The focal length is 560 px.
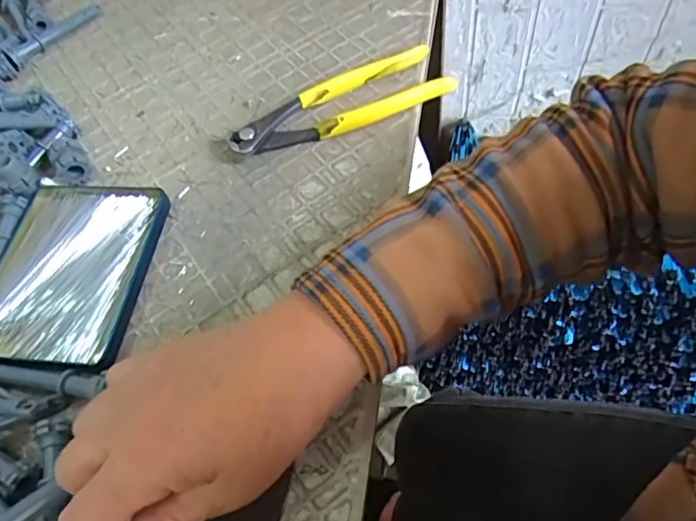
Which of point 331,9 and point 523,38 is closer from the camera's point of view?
point 331,9

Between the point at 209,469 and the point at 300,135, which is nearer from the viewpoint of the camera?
the point at 209,469

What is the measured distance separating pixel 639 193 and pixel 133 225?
0.296 m

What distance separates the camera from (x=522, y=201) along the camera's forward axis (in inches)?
9.96

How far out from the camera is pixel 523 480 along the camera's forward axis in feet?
1.500

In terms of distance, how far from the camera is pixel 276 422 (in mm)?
215

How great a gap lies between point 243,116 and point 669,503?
414 mm

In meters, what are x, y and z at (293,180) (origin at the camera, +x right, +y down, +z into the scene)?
(-0.037, -0.054, 0.383)

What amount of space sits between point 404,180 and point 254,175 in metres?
0.104

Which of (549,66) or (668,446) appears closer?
(668,446)

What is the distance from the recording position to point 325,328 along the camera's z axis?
22.7cm

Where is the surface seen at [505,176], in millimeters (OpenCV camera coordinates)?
(72, -38, 257)

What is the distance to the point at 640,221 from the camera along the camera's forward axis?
264mm

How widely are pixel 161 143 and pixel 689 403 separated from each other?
2.931 ft

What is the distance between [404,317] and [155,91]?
0.323m

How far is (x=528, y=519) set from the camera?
1.479 feet

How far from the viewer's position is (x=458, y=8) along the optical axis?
76.4cm

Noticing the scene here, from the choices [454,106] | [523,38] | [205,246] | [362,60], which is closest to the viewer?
[205,246]

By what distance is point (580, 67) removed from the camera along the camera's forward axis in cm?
79.9

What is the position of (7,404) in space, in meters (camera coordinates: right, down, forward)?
(-0.176, 0.075, 0.289)

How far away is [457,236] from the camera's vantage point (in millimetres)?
246

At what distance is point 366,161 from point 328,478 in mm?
209

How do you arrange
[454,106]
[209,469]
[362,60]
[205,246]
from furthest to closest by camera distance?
[454,106], [362,60], [205,246], [209,469]
